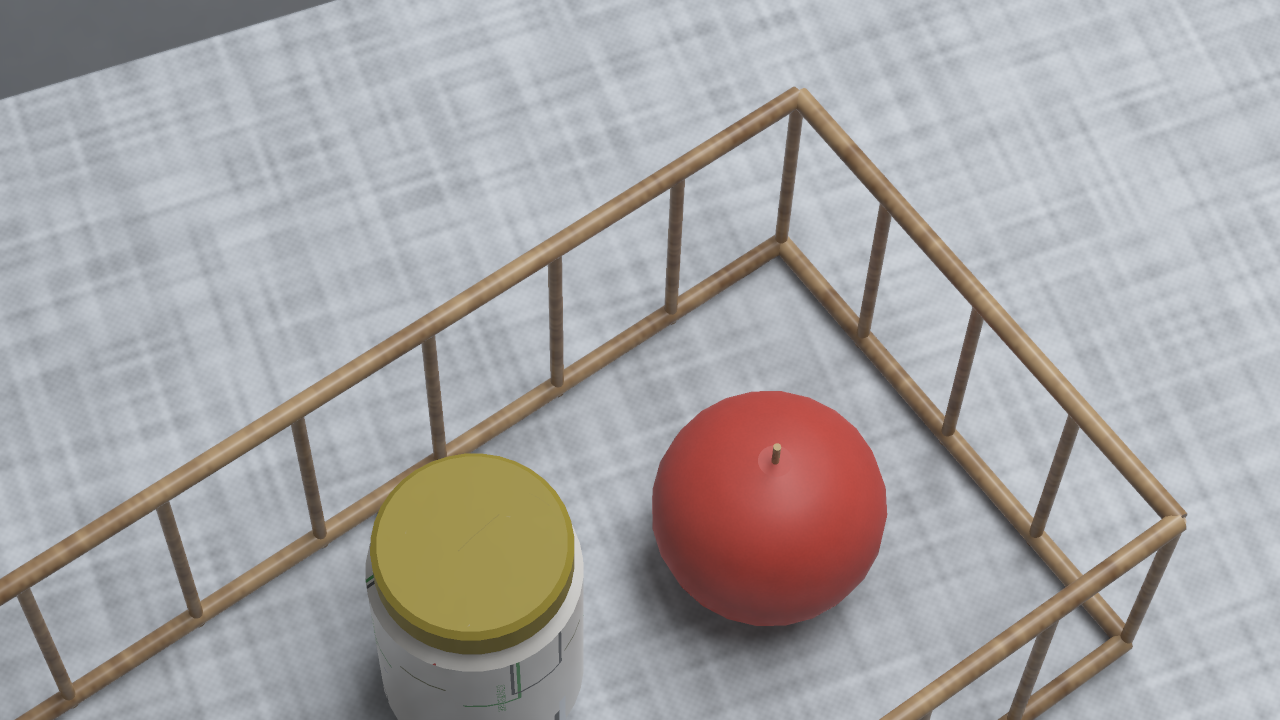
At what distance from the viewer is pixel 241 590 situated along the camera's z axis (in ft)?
3.099

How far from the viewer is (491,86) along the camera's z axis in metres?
1.047

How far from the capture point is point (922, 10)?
106.6cm

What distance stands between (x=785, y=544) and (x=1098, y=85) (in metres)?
0.255

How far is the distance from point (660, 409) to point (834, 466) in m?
0.101

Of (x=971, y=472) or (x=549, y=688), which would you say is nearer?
(x=549, y=688)

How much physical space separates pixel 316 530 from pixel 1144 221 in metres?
0.317

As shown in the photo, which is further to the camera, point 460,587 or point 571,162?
point 571,162

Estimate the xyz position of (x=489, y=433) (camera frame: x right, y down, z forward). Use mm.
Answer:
(-51, 25, 973)

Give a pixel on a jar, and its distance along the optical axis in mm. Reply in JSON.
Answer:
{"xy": [476, 594], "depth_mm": 840}

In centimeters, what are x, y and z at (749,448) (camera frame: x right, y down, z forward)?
(3.5, 2.8, 90.2)

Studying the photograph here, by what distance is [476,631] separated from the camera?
0.835m

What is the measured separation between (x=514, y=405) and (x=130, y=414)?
133 mm

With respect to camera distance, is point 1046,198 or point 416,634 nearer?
point 416,634

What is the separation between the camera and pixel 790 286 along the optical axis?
1010 millimetres

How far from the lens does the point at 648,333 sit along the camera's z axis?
0.993 meters

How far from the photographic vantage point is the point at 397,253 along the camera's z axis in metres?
1.014

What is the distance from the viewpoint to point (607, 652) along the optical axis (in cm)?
94.5
